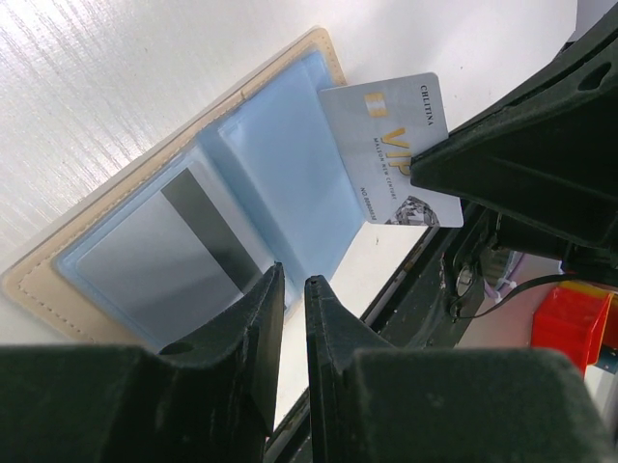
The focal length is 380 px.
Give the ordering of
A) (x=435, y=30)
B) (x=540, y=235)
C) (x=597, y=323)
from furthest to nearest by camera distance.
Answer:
(x=597, y=323)
(x=540, y=235)
(x=435, y=30)

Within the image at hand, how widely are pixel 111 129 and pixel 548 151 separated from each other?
0.150m

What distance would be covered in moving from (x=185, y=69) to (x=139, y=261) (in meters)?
0.069

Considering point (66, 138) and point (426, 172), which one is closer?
point (66, 138)

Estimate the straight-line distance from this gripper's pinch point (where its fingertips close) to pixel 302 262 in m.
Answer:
0.037

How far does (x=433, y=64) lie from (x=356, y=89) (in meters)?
0.116

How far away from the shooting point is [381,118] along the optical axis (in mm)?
164

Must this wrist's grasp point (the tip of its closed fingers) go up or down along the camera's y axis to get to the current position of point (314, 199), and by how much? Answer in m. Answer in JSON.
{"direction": "up", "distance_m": 0.037}

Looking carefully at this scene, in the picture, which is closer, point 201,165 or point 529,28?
point 201,165

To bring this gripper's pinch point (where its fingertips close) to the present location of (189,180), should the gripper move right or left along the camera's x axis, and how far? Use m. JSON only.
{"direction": "left", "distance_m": 0.038}

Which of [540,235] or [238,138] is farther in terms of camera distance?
[540,235]

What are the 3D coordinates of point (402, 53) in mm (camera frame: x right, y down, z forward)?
(53, -107, 220)

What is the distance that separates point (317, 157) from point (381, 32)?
0.085 m

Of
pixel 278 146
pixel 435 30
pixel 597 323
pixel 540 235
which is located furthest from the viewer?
pixel 597 323

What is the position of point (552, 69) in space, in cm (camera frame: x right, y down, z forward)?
(8.5, -5.8, 13.1)

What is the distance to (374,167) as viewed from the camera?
185 mm

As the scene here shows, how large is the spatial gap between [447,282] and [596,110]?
23.3cm

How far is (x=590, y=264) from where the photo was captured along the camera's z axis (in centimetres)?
29.3

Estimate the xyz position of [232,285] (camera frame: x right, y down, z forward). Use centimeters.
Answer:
(-3.3, 2.1, 15.9)

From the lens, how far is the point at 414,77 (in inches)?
5.71

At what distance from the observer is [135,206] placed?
12.4 centimetres

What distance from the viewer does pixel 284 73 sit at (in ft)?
0.514

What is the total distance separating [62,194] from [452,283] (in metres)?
0.302

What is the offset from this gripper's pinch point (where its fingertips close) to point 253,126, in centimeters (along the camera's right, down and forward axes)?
(-1.7, -6.2, 0.1)

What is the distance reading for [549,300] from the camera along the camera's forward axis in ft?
2.013

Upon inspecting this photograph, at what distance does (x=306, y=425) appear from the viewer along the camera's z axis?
0.771ft

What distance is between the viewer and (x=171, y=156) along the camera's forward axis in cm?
13.1
